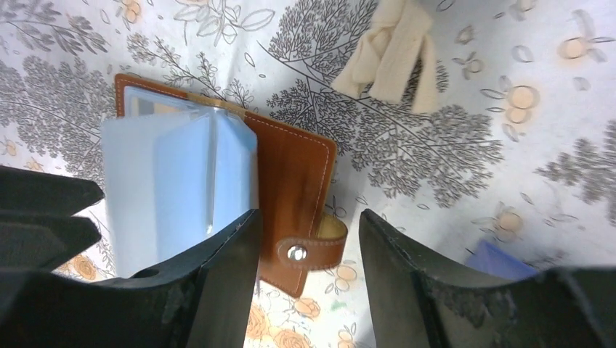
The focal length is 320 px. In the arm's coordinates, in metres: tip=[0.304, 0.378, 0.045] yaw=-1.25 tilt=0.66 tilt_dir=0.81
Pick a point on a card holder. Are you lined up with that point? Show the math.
Card holder: at (300, 156)
Where the gripper would land if lowered vertically: (325, 198)
Offset right in the image ≈ -0.015 m
Offset up in the image ≈ 0.022 m
Image right, in the arm's axes = (cos(yaw), sin(yaw)) = (cos(-1.25), sin(-1.25)) = (0.315, -0.949)
Image up, in the arm's axes = (-sin(yaw), cos(yaw)) = (0.949, 0.315)
Move = offset right × image right + offset up × image up = -0.015 × (0.315, -0.949) + 0.022 × (0.949, 0.315) = (0.016, 0.021) m
New position = tip + move = (0.304, 0.378) + (0.016, 0.021) = (0.320, 0.399) m
Distance to move = √(0.016² + 0.021²) = 0.026 m
Lined up (within 0.02 m)? 0.026 ≥ 0.02, so no
